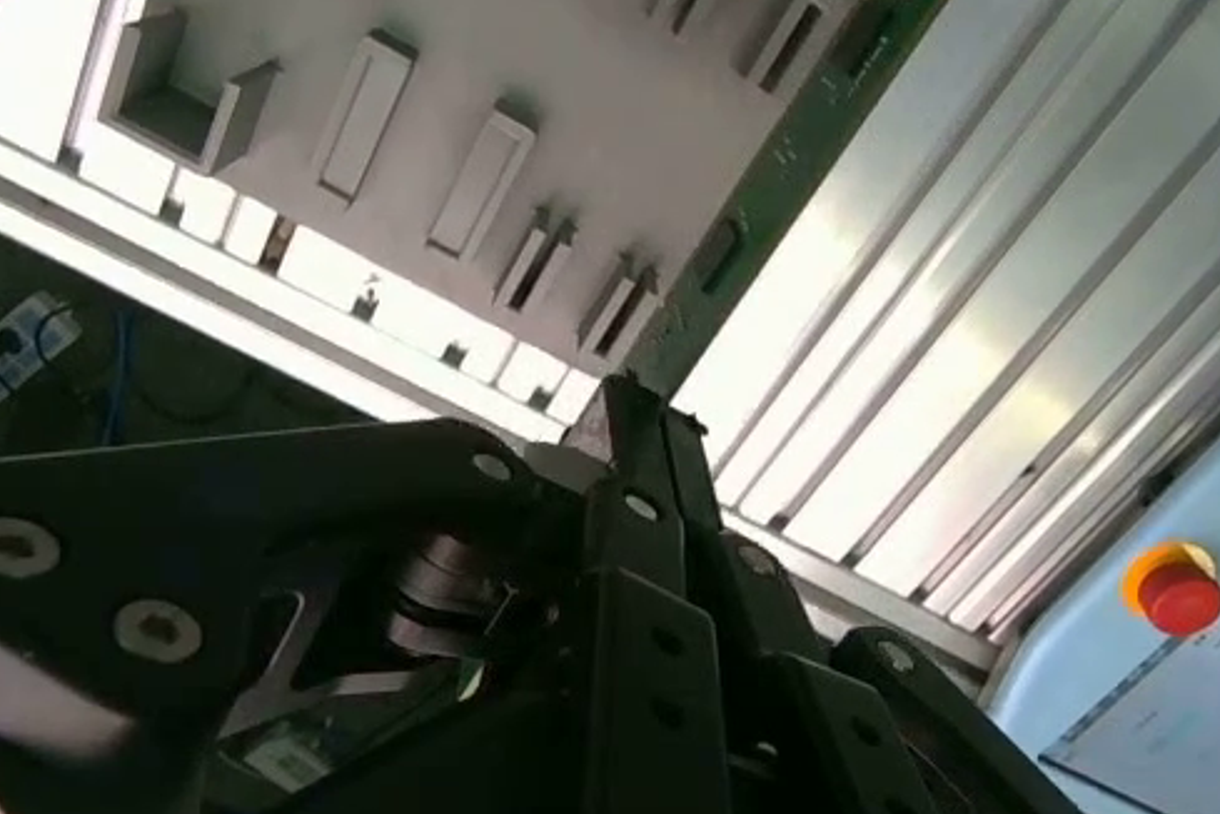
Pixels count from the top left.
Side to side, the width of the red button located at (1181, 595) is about 3.0 centimeters.
